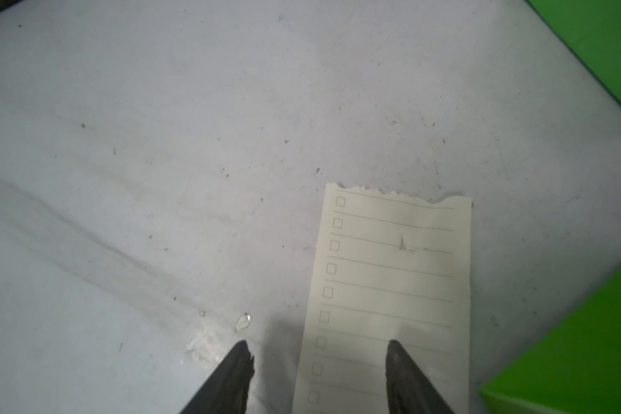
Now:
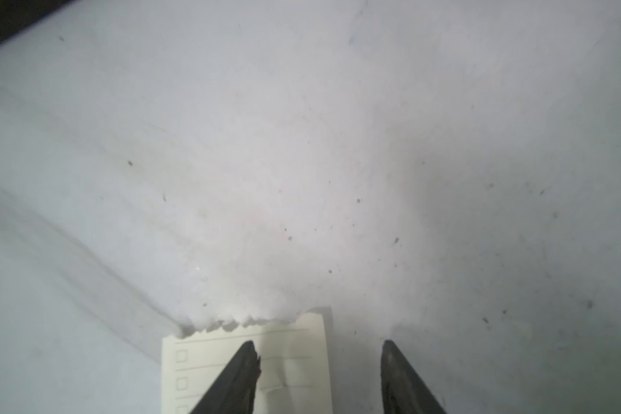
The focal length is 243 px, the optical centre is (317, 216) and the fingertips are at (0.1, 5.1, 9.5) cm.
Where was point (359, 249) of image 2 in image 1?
[287, 179]
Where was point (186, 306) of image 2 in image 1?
[133, 240]
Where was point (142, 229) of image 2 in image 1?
[92, 179]
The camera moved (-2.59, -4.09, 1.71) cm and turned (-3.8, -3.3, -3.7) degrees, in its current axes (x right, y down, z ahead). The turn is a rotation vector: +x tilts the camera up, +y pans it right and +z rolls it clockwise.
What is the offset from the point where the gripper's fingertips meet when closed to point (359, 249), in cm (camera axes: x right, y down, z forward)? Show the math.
Same point in image 1: (287, 179)
Lens distortion: small
Without the rotation = (287, 179) rotated by (3.8, 3.3, 3.7) degrees = (304, 161)
Disparity in y = 161 - 249 = -88 px
Pixels from centre = 161 - 216 = -55 px
Depth = (focal length * move down - pixels from centre * move ahead) / disparity = (243 * (-4.09) - (-55) * 1.71) / (-88) = (-993.87 - (-94.05)) / (-88) = -899.82 / (-88) = 10.2 cm
Right of the camera = (x - centre x) * depth / focal length = (359 - 317) * 10.2 / 243 = 1.8 cm
Down from the camera = (y - centre y) * depth / focal length = (249 - 216) * 10.2 / 243 = 1.4 cm
Offset = (right, down, depth) - fingertips = (1.8, 1.4, 10.2) - (0.1, 5.1, 9.5) = (1.7, -3.7, 0.7) cm
Between the fingers? no
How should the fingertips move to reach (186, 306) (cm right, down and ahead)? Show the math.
Same point in image 1: (133, 240)
Lens distortion: small
Without the rotation = (133, 240) rotated by (3.8, 3.3, 3.7) degrees = (154, 212)
Disparity in y = 212 - 306 = -94 px
Pixels from centre = 212 - 216 = -4 px
Depth = (focal length * move down - pixels from centre * move ahead) / disparity = (243 * (-4.09) - (-4) * 1.71) / (-94) = (-993.87 - (-6.84)) / (-94) = -987.03 / (-94) = 10.5 cm
Right of the camera ~ -5.7 cm
Down from the camera ~ 3.6 cm
Offset = (right, down, depth) - fingertips = (-5.7, 3.6, 10.5) - (0.1, 5.1, 9.5) = (-5.8, -1.5, 1.0) cm
Between the fingers? no
